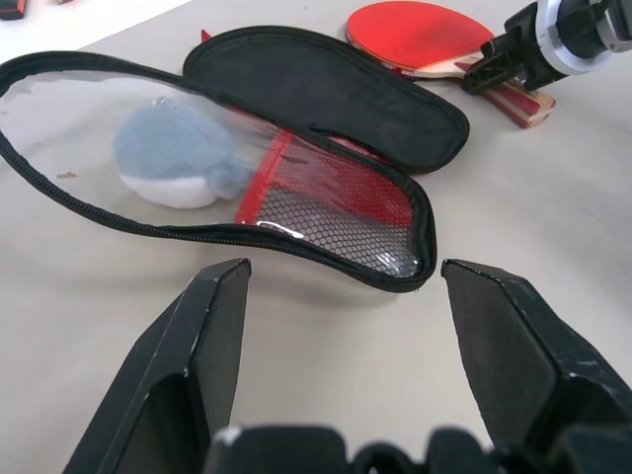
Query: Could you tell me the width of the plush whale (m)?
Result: That'd be about 0.080 m.
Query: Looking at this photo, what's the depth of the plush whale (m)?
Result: 0.225 m from the camera.
